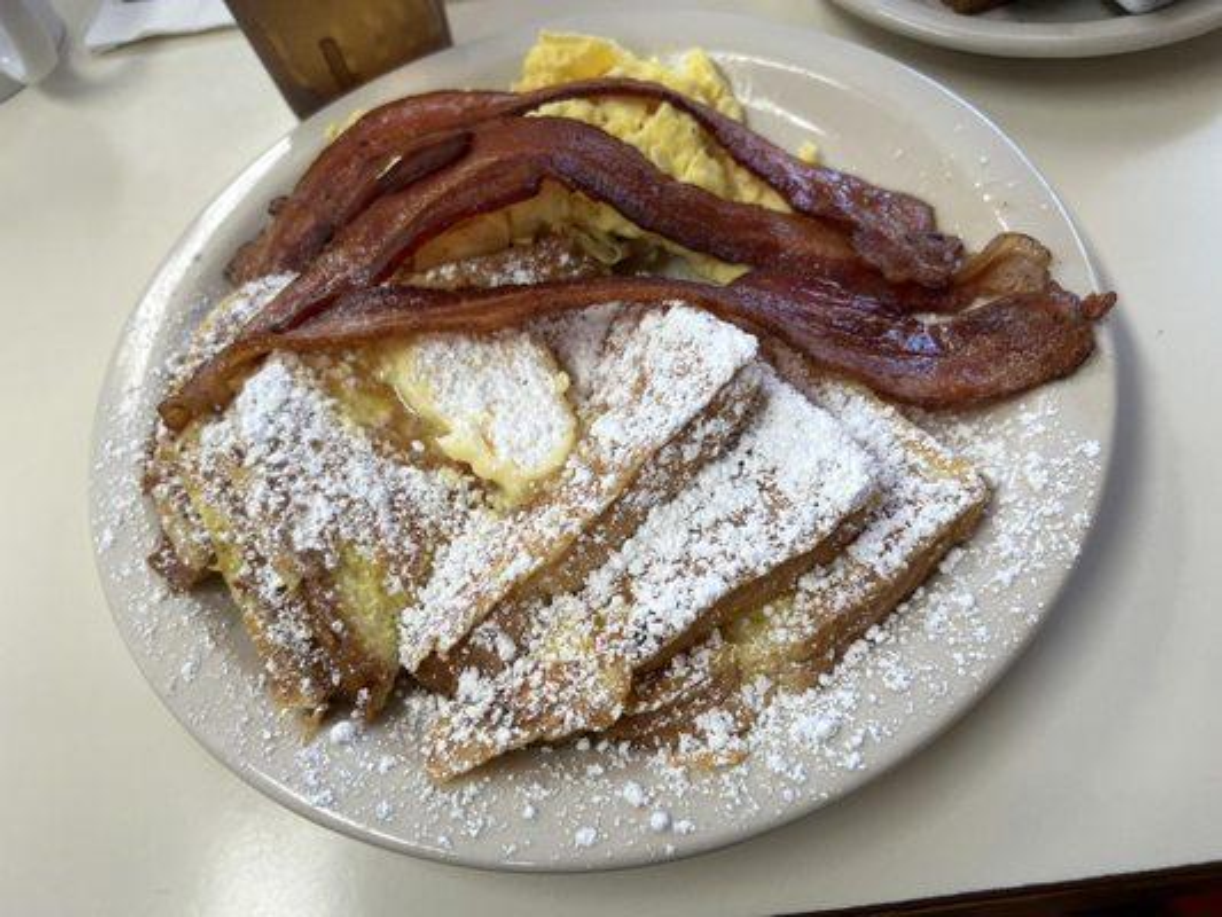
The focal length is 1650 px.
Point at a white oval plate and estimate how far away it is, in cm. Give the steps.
Pixel: (601, 782)
Edges: (175, 714), (1097, 287)
Apparent size = √((1097 − 175)² + (714 − 287)²) = 1016 px
Physical size ≈ 28.3 cm
Distance from the camera = focal length × physical size ÷ apparent size = 1650 × 28.3 ÷ 1016 = 46.0 cm
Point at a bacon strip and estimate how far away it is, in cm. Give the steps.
Pixel: (753, 306)
Edges: (175, 395), (1090, 333)
Apparent size = √((1090 − 175)² + (395 − 333)²) = 917 px
Physical size ≈ 27.4 cm
Distance from the camera = focal length × physical size ÷ apparent size = 1650 × 27.4 ÷ 917 = 49.3 cm
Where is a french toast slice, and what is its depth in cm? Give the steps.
Pixel: (670, 581)
Edges: (432, 773), (849, 439)
Apparent size = √((849 − 432)² + (773 − 439)²) = 534 px
Physical size ≈ 14.7 cm
Distance from the camera = focal length × physical size ÷ apparent size = 1650 × 14.7 ÷ 534 = 45.4 cm
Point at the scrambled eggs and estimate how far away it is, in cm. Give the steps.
Pixel: (633, 129)
Edges: (418, 257), (734, 102)
Apparent size = √((734 − 418)² + (257 − 102)²) = 352 px
Physical size ≈ 11.7 cm
Distance from the camera = focal length × physical size ÷ apparent size = 1650 × 11.7 ÷ 352 = 54.8 cm
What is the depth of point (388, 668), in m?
0.468
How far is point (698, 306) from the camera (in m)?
0.491
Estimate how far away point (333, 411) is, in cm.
49.5
